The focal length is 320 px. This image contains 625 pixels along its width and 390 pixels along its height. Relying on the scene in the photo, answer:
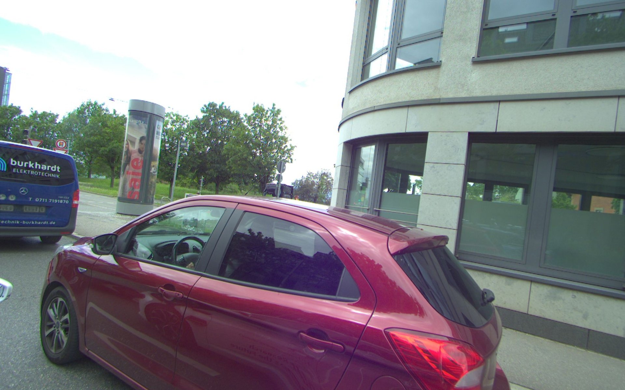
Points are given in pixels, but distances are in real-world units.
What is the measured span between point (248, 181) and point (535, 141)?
1533 inches

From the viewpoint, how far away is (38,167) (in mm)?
5608

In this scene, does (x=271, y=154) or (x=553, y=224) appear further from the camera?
(x=271, y=154)

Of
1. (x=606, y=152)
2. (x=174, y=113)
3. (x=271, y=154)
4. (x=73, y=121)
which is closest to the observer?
(x=606, y=152)

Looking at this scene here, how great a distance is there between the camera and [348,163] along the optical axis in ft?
23.5

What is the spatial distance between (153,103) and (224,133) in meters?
26.9

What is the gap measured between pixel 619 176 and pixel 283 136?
26530 millimetres

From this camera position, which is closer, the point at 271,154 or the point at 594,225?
the point at 594,225

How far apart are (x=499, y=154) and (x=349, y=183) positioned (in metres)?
3.30

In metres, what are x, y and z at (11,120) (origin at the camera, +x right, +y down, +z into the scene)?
(-45.97, -12.26, 48.83)

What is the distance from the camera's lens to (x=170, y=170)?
37965 millimetres

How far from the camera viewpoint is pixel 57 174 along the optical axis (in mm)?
6005

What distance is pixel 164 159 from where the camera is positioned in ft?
128

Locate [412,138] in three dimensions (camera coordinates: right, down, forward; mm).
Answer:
(1775, -1132, 5785)

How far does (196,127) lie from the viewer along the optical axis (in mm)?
41058

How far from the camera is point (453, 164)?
202 inches

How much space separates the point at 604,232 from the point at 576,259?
483 mm

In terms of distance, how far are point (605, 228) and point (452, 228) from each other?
1.89m

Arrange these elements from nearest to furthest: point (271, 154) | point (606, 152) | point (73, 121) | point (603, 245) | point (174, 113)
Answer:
1. point (603, 245)
2. point (606, 152)
3. point (271, 154)
4. point (174, 113)
5. point (73, 121)

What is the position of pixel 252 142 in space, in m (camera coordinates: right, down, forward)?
(-6.24, -6.04, 32.76)

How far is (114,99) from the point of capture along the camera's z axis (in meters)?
36.2

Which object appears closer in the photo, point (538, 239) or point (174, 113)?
point (538, 239)

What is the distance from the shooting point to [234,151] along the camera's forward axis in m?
34.6
